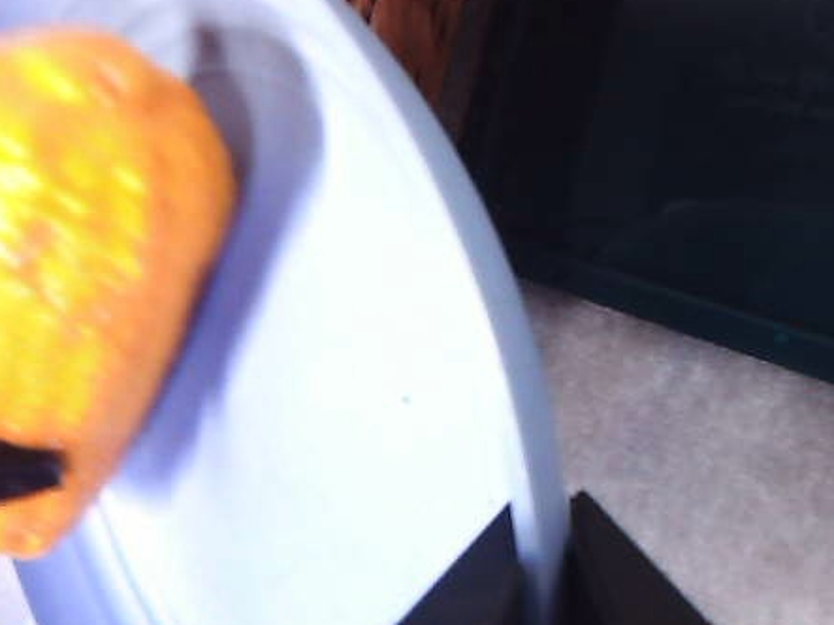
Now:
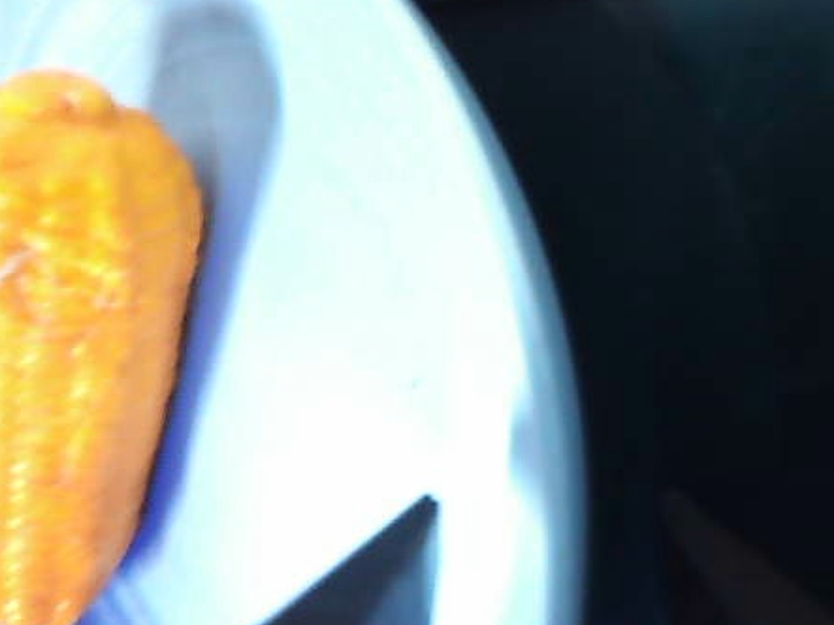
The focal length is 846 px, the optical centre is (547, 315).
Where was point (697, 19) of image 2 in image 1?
out of view
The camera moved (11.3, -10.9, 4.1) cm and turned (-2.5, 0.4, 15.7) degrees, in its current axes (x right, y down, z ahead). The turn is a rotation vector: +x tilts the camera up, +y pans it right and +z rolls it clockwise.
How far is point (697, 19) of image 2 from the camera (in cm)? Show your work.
Match in image 1: out of view, so can't triangulate
Depth: about 11.2 cm
